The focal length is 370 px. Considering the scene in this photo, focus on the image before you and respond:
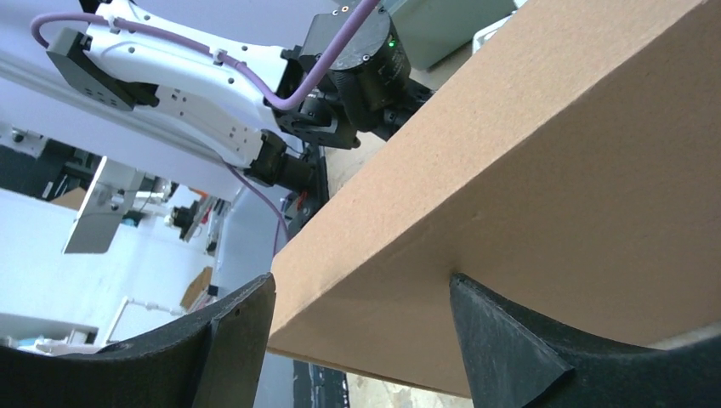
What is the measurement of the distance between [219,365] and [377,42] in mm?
203

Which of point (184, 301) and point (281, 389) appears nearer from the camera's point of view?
point (281, 389)

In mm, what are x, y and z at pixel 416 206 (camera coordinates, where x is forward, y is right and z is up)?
(127, 17, 0)

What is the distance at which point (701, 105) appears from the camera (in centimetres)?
9.5

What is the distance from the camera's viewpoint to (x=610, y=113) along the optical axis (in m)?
0.096

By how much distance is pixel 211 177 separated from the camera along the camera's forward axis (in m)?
0.986

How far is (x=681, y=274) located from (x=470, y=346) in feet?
0.361

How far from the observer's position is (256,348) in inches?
4.68

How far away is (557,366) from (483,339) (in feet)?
0.134

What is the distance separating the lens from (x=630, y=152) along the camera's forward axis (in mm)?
105

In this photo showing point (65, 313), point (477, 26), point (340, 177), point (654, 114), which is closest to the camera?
point (654, 114)

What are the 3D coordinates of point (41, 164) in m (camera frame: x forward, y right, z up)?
(0.951, -0.851, 0.113)

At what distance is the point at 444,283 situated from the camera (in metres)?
0.147

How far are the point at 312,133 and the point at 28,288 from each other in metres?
2.287

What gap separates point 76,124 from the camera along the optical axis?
0.809 metres

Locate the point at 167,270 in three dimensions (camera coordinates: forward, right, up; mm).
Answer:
(2097, -1145, -361)

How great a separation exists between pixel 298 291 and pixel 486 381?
0.323 ft

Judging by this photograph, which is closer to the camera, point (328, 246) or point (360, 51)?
point (328, 246)

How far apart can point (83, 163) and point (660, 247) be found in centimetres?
266.4

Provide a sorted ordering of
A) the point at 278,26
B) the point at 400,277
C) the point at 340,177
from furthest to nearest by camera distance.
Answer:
the point at 278,26
the point at 340,177
the point at 400,277

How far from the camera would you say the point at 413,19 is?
424 mm

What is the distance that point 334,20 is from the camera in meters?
0.253

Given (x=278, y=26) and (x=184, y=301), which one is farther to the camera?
(x=184, y=301)
